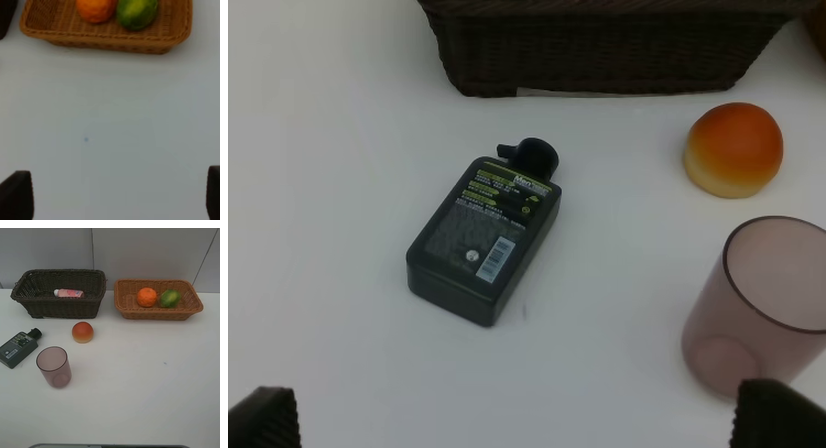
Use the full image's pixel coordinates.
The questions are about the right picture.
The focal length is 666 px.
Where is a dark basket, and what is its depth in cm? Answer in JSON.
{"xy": [601, 51], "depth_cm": 49.3}
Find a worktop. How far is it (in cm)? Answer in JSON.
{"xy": [305, 139], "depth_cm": 49.2}
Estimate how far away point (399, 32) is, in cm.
57.0
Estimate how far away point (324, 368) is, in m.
0.388
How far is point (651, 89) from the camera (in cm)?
53.7
